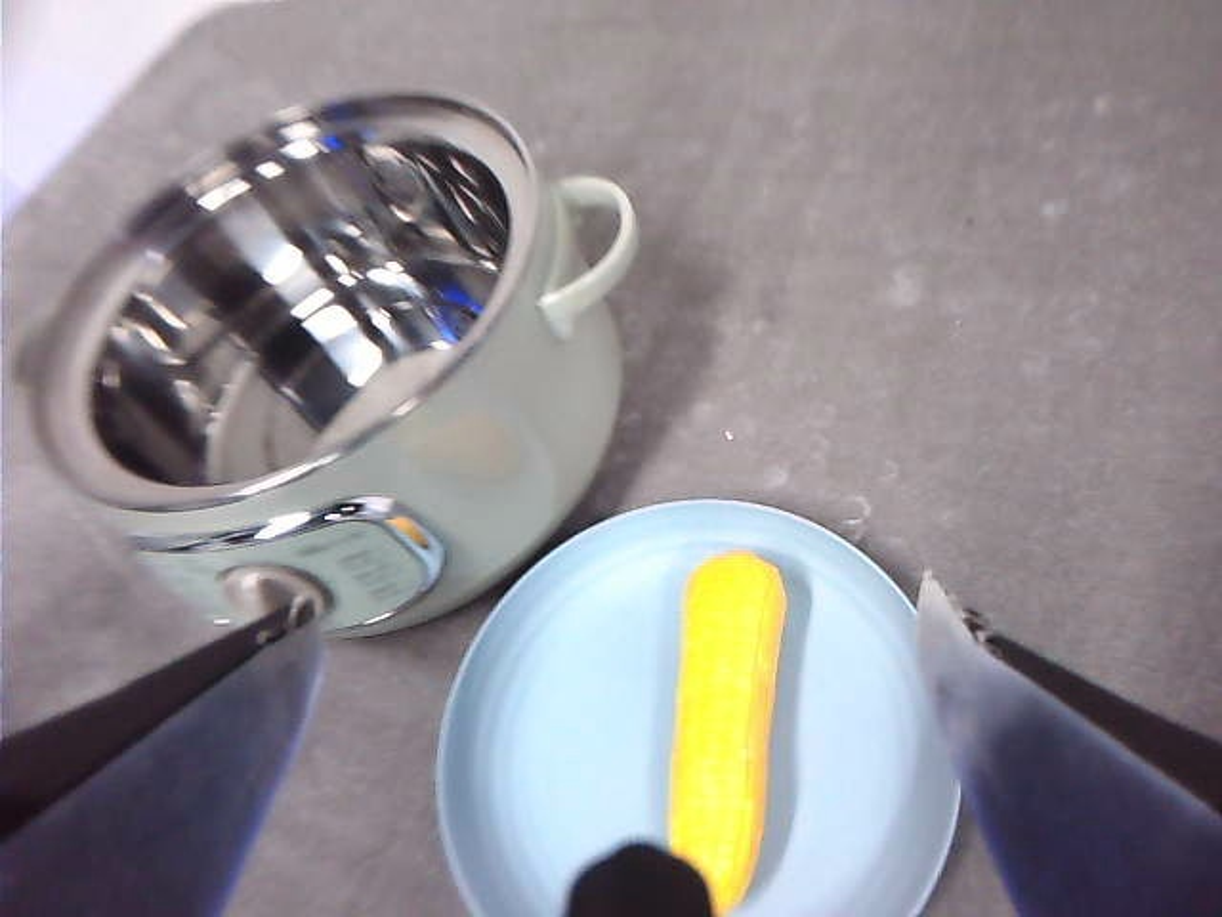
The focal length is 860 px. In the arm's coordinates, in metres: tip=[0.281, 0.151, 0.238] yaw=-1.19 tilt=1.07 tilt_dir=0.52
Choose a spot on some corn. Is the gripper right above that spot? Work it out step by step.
Corn: at (726, 715)
Going straight down, the gripper lands: below the image
Offset right in the image ≈ -0.008 m
Offset up in the image ≈ 0.061 m
Image right, in the arm's axes = (cos(yaw), sin(yaw)) = (cos(-1.19), sin(-1.19)) = (0.372, -0.928)
Image up, in the arm's axes = (-sin(yaw), cos(yaw)) = (0.928, 0.372)
Move = offset right * image right + offset up * image up = -0.008 * (0.372, -0.928) + 0.061 * (0.928, 0.372) = (0.054, 0.030) m
New position = tip + move = (0.281, 0.151) + (0.054, 0.030) = (0.335, 0.181) m
Length of the move = sqrt(0.054^2 + 0.030^2) = 0.062 m
Lined up (within 0.02 m)? 0.062 >= 0.02, so no
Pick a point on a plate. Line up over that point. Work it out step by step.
Plate: at (554, 736)
Going straight down, the gripper lands: below the image
Offset right in the image ≈ -0.084 m
Offset up in the image ≈ 0.071 m
Image right, in the arm's axes = (cos(yaw), sin(yaw)) = (cos(-1.19), sin(-1.19)) = (0.372, -0.928)
Image up, in the arm's axes = (-sin(yaw), cos(yaw)) = (0.928, 0.372)
Move = offset right * image right + offset up * image up = -0.084 * (0.372, -0.928) + 0.071 * (0.928, 0.372) = (0.035, 0.104) m
New position = tip + move = (0.281, 0.151) + (0.035, 0.104) = (0.316, 0.255) m
Length of the move = sqrt(0.035^2 + 0.104^2) = 0.110 m
Lined up to begin with (within 0.02 m)? 0.110 >= 0.02, so no
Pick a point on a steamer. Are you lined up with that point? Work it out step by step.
Steamer: at (480, 447)
Going straight down, the gripper lands: below the image
Offset right in the image ≈ -0.088 m
Offset up in the image ≈ 0.148 m
Image right, in the arm's axes = (cos(yaw), sin(yaw)) = (cos(-1.19), sin(-1.19)) = (0.372, -0.928)
Image up, in the arm's axes = (-sin(yaw), cos(yaw)) = (0.928, 0.372)
Move = offset right * image right + offset up * image up = -0.088 * (0.372, -0.928) + 0.148 * (0.928, 0.372) = (0.105, 0.137) m
New position = tip + move = (0.281, 0.151) + (0.105, 0.137) = (0.386, 0.288) m
Length of the move = sqrt(0.105^2 + 0.137^2) = 0.173 m
Lined up (within 0.02 m)? 0.173 >= 0.02, so no
